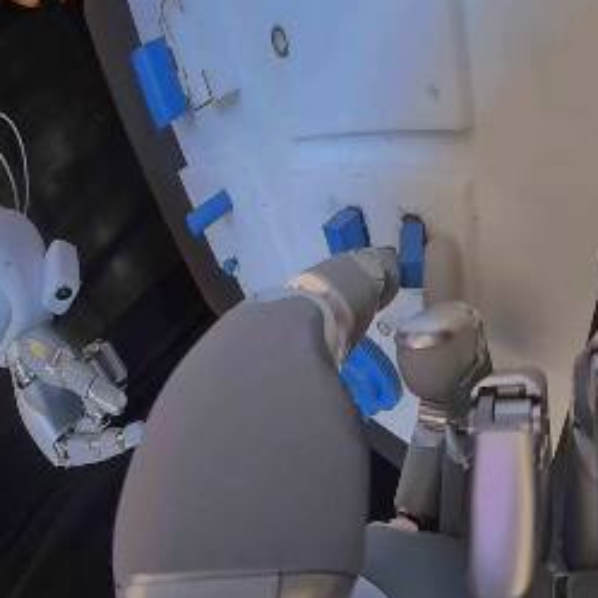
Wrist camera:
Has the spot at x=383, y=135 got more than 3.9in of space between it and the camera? yes
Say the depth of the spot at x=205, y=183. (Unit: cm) 31.3cm
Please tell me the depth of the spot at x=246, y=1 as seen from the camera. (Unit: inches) 6.0in
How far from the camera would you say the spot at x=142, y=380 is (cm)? 123.5cm
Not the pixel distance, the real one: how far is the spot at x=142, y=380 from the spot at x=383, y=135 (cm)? 132.3cm
